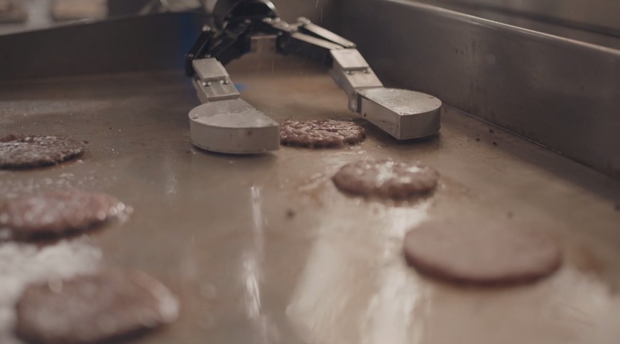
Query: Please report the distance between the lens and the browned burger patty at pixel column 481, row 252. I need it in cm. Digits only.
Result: 69.0
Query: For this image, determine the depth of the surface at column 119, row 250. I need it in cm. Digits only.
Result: 70.8
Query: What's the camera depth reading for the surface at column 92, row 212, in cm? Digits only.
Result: 74.4
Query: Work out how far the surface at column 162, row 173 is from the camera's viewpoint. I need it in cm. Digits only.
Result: 84.7
